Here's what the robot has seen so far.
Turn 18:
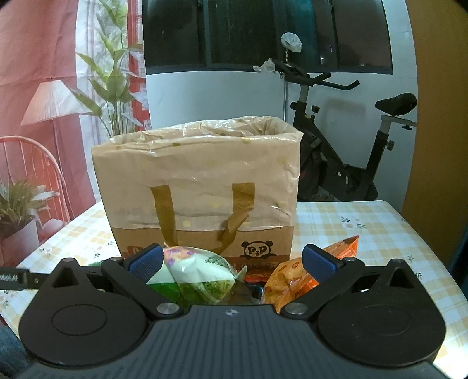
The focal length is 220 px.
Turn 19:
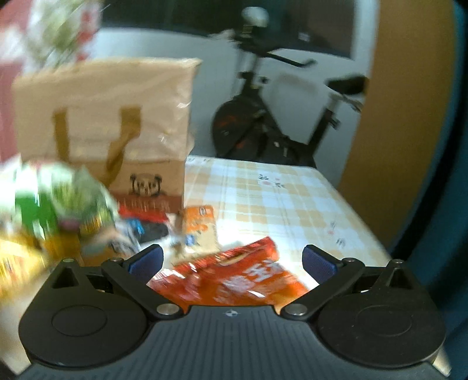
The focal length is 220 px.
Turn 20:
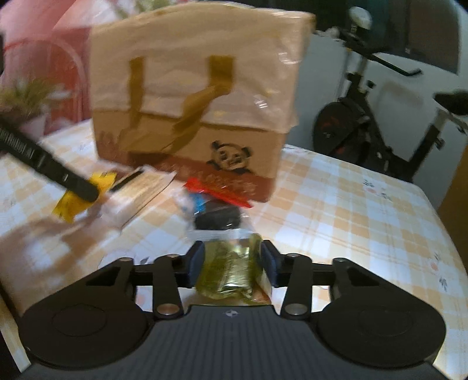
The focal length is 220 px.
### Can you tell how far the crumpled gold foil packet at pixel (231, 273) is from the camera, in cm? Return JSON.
{"value_cm": 13.3}

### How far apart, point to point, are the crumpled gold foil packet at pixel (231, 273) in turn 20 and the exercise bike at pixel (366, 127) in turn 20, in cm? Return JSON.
{"value_cm": 122.3}

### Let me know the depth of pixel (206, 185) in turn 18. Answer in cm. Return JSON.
{"value_cm": 27.6}

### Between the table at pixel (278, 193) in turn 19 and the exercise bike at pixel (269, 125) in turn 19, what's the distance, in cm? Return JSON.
{"value_cm": 93.0}

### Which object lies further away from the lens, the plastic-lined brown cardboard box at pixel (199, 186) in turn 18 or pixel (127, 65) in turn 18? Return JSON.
{"value": "pixel (127, 65) in turn 18"}

